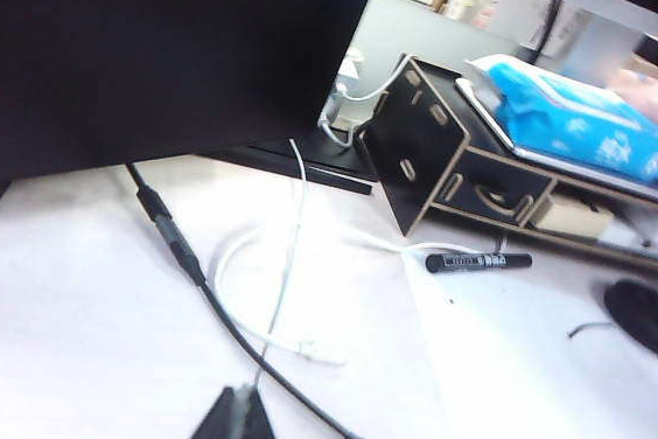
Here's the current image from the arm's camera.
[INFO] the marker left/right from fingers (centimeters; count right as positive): 13.8
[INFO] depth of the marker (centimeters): 48.3
